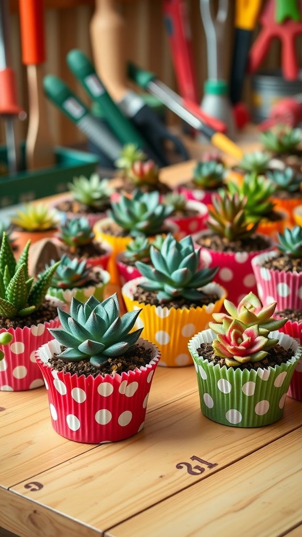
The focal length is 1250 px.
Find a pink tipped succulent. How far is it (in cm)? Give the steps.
Pixel: (249, 314)
Edge pixels: (213, 313), (285, 319)
Size in the image = √((285 - 213)² + (319 - 313)²) = 72 px
Real size ≈ 4.5 cm
Depth = focal length × real size / size in the image = 1250 × 4.5 / 72 = 78.1 cm
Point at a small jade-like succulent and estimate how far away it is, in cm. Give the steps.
Pixel: (95, 331)
Edge pixels: (54, 336), (142, 328)
Size in the image = √((142 - 54)² + (336 - 328)²) = 88 px
Real size ≈ 5.3 cm
Depth = focal length × real size / size in the image = 1250 × 5.3 / 88 = 75.3 cm
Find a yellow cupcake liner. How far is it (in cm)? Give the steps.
Pixel: (172, 323)
Edge pixels: (127, 309), (207, 326)
Size in the image = √((207 - 127)² + (326 - 309)²) = 82 px
Real size ≈ 5.7 cm
Depth = focal length × real size / size in the image = 1250 × 5.7 / 82 = 86.9 cm
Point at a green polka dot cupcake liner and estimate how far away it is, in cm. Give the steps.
Pixel: (243, 386)
Edge pixels: (198, 385), (288, 388)
Size in the image = √((288 - 198)² + (388 - 385)²) = 90 px
Real size ≈ 5.5 cm
Depth = focal length × real size / size in the image = 1250 × 5.5 / 90 = 76.4 cm
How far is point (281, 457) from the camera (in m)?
0.734
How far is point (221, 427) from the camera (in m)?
0.772
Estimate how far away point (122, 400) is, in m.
0.743
